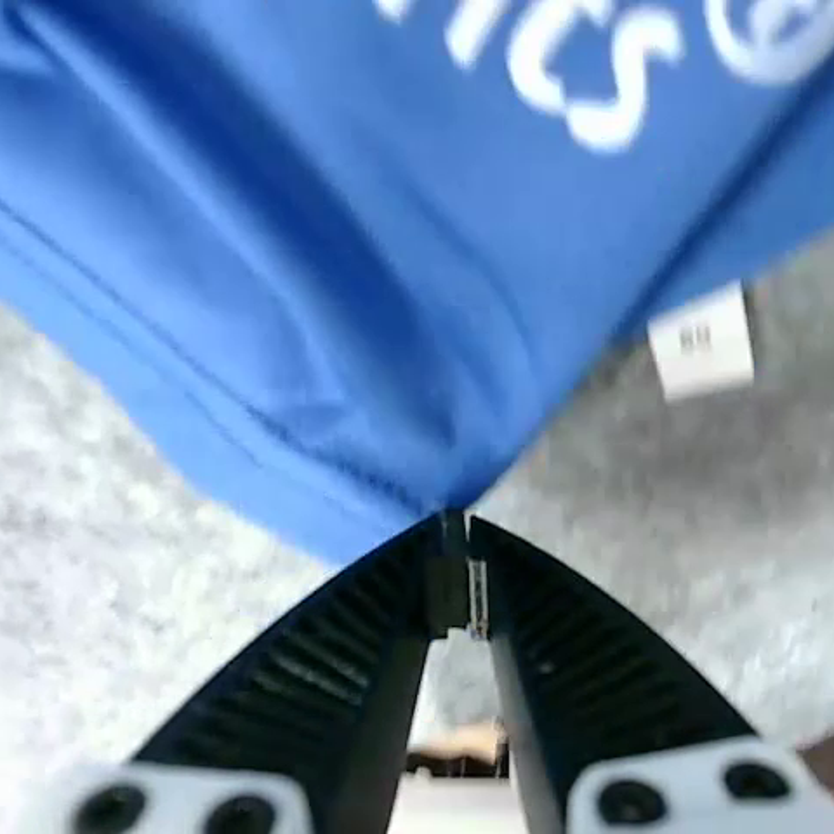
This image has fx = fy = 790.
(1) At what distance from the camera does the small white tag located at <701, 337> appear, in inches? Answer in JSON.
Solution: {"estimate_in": 5.4}
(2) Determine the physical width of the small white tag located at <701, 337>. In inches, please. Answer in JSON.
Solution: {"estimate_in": 0.7}
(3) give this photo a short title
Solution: gripper pinching blue fabric
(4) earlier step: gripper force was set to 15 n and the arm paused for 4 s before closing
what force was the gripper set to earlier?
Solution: it was set to 15 n.
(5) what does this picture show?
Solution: a black two-fingered gripper holds the corner of a blue cloth with white lettering, with a small white tag sticking out at its edge, over a grey surface.
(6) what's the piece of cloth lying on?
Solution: it's lying on a mottled light grey surface.
